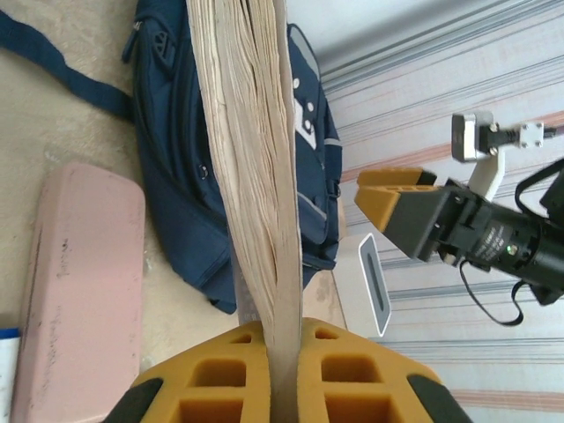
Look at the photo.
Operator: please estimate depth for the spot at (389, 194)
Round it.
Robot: 27cm
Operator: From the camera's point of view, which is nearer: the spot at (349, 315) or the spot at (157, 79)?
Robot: The spot at (157, 79)
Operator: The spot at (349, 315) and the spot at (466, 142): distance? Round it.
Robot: 44cm
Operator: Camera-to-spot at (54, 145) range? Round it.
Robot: 24cm
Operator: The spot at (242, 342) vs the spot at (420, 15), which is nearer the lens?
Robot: The spot at (242, 342)
